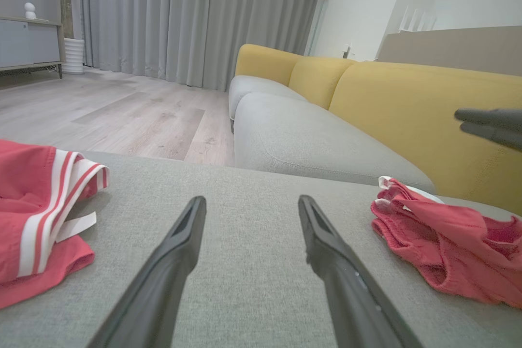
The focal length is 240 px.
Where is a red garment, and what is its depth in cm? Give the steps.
Location: (464, 247)
Endpoints: (449, 293), (475, 210)
Size in the image = √((475 - 449)² + (293 - 210)²) = 87 px
Physical size ≈ 8.3 cm
Depth = focal length × physical size / size in the image = 240 × 8.3 / 87 = 22.9 cm
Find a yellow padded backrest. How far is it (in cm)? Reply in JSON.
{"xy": [397, 99], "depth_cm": 98.4}
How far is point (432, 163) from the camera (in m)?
0.765
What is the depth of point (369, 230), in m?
0.298
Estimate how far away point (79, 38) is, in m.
2.905
